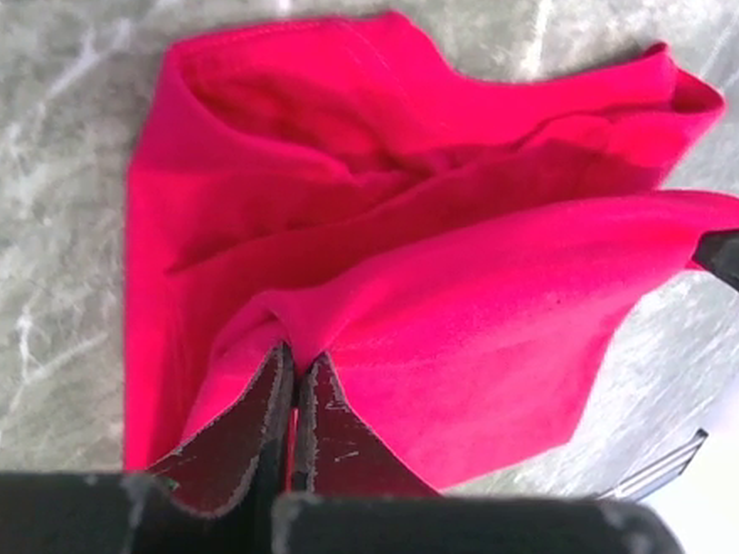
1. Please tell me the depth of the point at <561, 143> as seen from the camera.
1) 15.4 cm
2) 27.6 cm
2) 27.6 cm
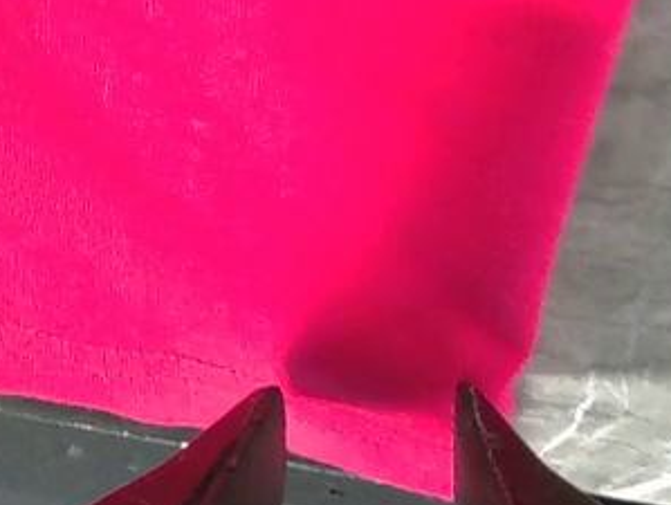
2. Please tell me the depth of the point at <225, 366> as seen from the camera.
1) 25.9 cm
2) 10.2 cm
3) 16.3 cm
3) 16.3 cm
